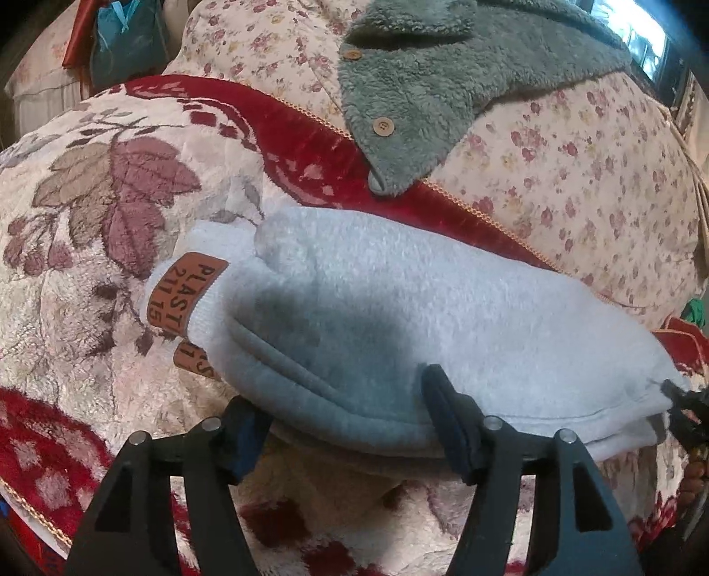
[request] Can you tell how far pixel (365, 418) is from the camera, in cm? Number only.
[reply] 9.7
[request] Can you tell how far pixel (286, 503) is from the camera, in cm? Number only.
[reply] 10.6
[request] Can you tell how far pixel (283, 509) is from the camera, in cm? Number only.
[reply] 10.4
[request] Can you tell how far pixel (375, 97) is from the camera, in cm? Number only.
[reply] 28.6
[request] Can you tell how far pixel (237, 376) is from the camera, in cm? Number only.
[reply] 9.3
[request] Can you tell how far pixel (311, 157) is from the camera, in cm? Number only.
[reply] 30.9
